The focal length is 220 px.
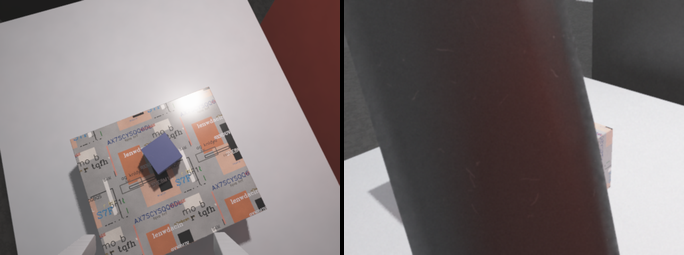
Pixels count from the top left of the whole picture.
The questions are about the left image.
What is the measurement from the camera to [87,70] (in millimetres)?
427

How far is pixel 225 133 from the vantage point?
304 millimetres

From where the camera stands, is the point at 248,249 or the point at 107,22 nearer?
the point at 248,249

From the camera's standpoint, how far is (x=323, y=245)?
35.9cm

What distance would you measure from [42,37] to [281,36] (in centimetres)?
70.8

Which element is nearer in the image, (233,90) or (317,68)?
(233,90)

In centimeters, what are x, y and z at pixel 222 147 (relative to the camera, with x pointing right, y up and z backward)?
(7.3, -2.8, -30.0)

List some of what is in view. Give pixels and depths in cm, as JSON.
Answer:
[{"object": "cube", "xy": [161, 153], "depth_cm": 26.1}, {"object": "box", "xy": [171, 196], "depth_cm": 28.5}]

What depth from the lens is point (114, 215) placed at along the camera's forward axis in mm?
279

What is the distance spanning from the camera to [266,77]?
0.426m

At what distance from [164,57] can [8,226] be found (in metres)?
1.249

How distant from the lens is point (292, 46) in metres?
0.695

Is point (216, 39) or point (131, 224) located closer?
point (131, 224)

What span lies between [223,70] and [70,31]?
32.3 cm

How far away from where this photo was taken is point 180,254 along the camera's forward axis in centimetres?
35.5

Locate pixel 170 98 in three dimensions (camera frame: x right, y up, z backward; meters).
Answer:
(0.001, 0.055, -0.415)

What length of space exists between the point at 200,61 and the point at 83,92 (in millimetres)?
236

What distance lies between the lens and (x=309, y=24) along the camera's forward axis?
1.996ft
